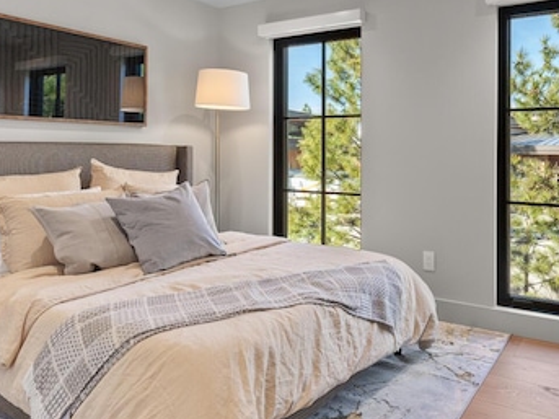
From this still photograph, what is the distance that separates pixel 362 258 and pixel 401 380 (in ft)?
2.13

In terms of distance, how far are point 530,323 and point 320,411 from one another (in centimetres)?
153

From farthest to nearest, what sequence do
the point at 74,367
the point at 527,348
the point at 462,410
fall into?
1. the point at 527,348
2. the point at 462,410
3. the point at 74,367

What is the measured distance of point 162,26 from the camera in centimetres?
398

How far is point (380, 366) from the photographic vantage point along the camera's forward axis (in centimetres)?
273

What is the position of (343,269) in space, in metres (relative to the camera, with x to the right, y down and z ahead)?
(0.32, 0.29, 2.44)

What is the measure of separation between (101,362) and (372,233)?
229cm

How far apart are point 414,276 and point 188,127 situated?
2411 millimetres

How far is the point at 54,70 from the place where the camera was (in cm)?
338

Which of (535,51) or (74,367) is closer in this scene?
(74,367)

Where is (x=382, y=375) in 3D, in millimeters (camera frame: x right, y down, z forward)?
(550, 865, 2611)

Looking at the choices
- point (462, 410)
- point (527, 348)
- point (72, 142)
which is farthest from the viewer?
point (72, 142)

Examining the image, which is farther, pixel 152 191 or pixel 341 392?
pixel 152 191

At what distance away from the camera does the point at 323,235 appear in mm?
4053

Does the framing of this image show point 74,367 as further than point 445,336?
No

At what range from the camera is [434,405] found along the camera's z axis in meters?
2.29

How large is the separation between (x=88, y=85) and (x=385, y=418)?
2824mm

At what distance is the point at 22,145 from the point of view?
127 inches

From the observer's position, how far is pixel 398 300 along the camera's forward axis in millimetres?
2481

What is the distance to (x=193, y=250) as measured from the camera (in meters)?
2.70

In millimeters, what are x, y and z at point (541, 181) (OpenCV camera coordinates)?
(1689, -170, 2932)

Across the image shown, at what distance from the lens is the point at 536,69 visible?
113 inches

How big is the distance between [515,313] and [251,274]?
1.79 metres
